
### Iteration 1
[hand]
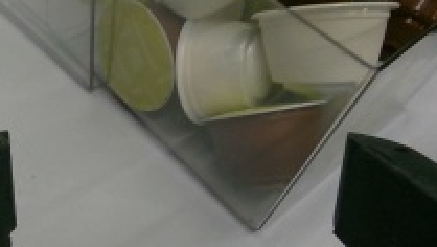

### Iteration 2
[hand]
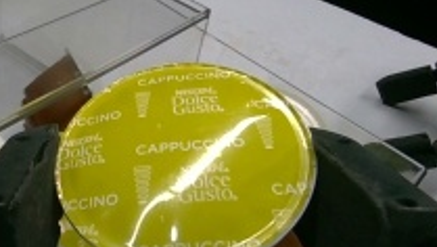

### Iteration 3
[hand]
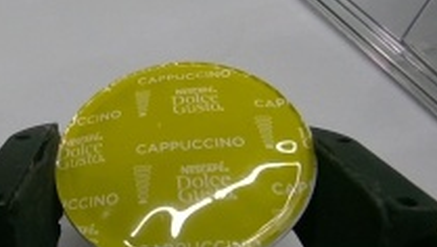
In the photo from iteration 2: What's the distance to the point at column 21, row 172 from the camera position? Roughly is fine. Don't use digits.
seventy-five millimetres
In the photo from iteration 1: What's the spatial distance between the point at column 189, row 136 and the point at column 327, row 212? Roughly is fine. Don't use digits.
one hundred two millimetres
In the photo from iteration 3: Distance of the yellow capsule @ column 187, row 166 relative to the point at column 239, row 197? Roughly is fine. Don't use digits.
twelve millimetres
